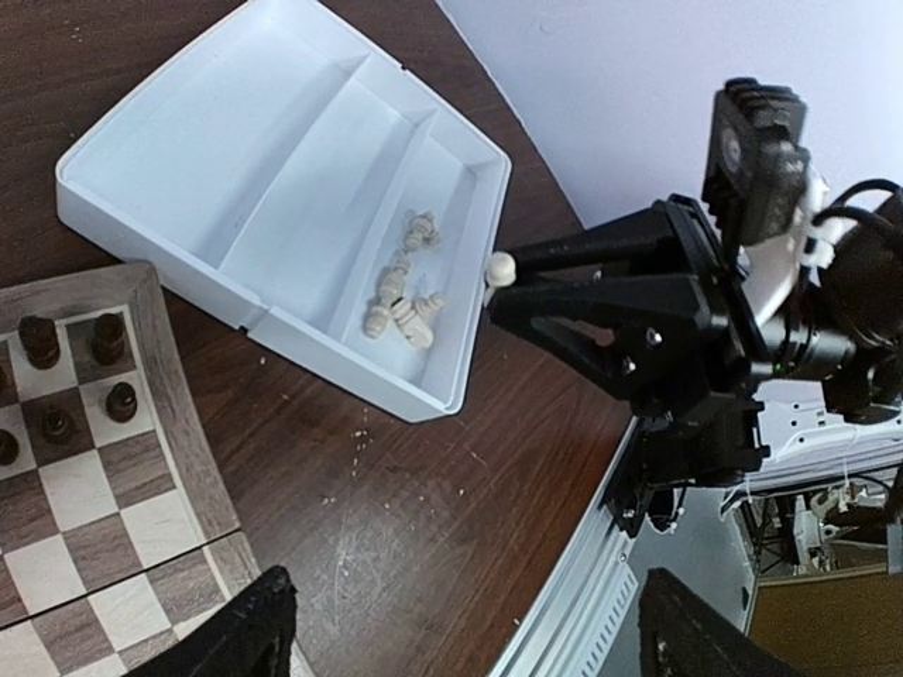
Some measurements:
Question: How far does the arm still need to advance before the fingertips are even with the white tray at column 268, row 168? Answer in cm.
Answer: Roughly 25.3 centimetres

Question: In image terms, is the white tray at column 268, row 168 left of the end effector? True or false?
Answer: True

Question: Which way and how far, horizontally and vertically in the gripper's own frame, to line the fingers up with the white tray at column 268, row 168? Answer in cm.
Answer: Left by 13.8 centimetres, then up by 8.2 centimetres

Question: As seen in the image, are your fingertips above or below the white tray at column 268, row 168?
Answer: Below

